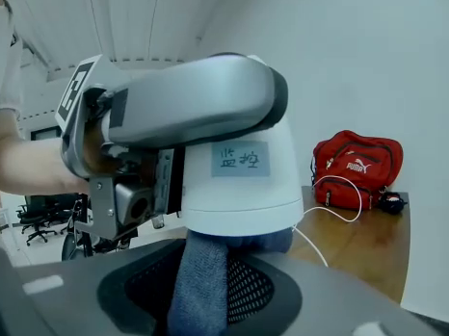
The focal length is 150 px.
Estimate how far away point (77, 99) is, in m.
0.08
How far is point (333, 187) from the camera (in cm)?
44.0
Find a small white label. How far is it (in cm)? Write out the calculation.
Pixel: (242, 158)
Opposite edges: (212, 158), (269, 158)
Span in the image = 269 - 212 = 57 px
True span ≈ 2.7 cm
Depth = focal length * true span / span in the image = 150 * 2.7 / 57 = 7.1 cm
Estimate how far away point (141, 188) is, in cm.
10.6
